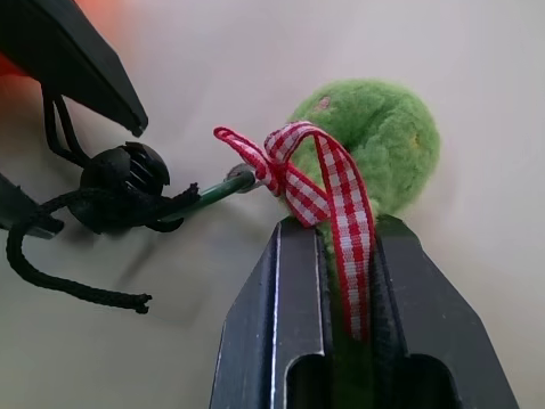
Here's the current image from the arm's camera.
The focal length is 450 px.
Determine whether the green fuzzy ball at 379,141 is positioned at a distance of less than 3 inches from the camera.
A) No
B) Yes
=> A)
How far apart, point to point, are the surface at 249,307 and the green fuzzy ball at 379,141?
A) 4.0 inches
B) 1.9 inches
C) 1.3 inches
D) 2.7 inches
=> B)
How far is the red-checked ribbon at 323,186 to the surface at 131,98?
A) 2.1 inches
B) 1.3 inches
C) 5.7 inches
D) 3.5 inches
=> A)
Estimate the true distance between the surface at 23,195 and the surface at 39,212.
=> 0.2 inches
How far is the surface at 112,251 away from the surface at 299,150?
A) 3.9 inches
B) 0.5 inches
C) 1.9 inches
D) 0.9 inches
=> C)
